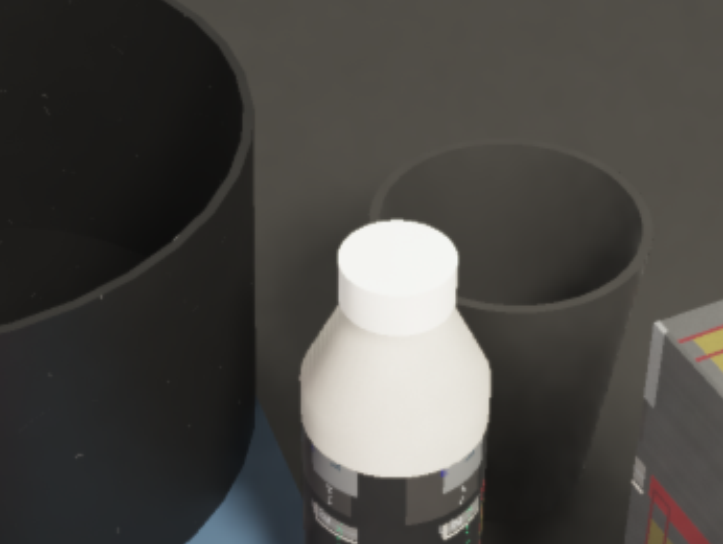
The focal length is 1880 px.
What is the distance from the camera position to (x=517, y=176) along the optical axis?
579 mm

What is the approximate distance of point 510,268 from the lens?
59.6 cm

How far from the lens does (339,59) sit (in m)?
0.784

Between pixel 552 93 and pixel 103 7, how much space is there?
22.0 cm

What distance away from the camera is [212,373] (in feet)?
1.793

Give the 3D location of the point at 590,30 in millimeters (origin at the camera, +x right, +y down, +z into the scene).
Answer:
(98, -103, 802)

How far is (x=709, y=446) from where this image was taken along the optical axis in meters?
0.400

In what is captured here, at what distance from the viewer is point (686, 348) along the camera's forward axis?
0.399 m

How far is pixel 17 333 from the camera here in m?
0.476

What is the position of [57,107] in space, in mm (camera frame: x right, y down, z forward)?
(-105, -57, 651)

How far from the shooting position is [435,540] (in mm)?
506

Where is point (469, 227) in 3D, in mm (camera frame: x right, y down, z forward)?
(34, -14, 587)

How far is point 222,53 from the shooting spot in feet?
1.883
